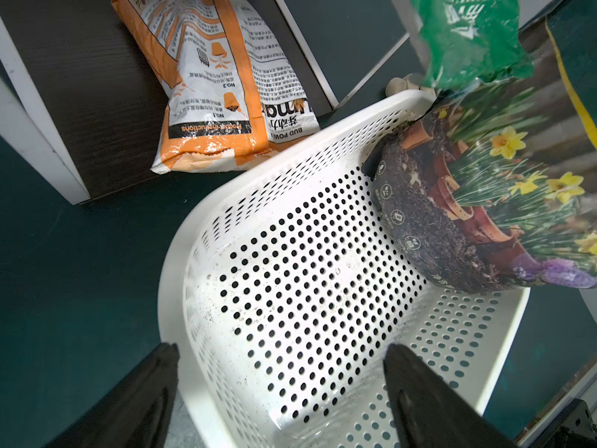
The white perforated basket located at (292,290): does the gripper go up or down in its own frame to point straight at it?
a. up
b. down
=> b
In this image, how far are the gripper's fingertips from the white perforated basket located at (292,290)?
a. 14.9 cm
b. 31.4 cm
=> a
